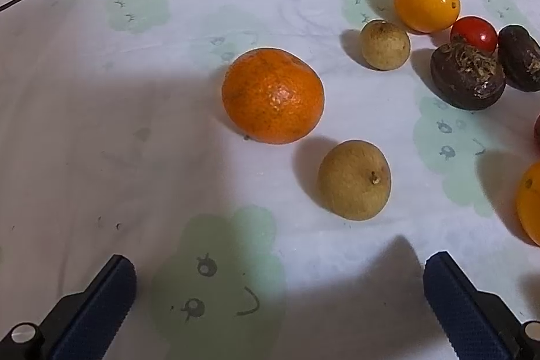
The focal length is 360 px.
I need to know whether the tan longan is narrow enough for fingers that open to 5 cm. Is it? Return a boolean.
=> True
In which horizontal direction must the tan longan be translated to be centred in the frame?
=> Left.
